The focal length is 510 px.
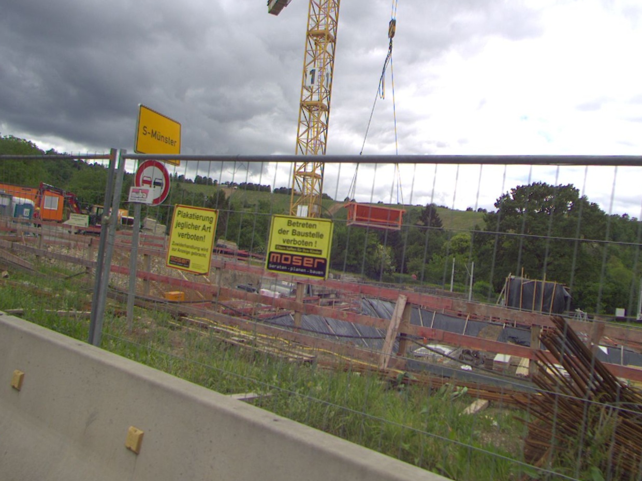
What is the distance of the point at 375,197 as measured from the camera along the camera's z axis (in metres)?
2.48

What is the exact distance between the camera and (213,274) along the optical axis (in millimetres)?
3062

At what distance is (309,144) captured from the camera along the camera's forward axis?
3901 centimetres

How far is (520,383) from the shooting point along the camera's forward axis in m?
31.1

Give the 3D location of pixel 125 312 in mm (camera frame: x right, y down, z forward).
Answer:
(-3320, 1193, 8987)

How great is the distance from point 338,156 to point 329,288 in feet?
2.11

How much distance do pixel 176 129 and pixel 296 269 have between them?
5284 mm

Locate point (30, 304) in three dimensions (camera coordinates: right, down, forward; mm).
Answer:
(-4117, 896, 7625)

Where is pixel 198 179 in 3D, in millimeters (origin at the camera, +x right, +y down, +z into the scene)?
(-739, -356, 3189)

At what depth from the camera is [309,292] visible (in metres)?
2.64

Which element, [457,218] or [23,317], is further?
[23,317]

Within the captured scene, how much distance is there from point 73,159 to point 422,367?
36658mm

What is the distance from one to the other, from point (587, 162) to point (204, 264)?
2142 millimetres

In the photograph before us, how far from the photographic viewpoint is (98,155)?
3765 mm

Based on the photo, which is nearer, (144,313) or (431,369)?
(144,313)

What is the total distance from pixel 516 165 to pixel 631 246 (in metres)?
0.54

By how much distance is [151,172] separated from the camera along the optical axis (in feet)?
22.7

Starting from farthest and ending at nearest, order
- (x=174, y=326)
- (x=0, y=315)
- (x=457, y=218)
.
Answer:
(x=174, y=326)
(x=0, y=315)
(x=457, y=218)

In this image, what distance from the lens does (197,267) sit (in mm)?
3149

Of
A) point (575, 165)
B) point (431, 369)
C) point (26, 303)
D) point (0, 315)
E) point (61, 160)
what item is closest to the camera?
point (575, 165)

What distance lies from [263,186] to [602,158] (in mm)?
1742

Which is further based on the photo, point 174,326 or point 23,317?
point 174,326

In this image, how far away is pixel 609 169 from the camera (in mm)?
1903
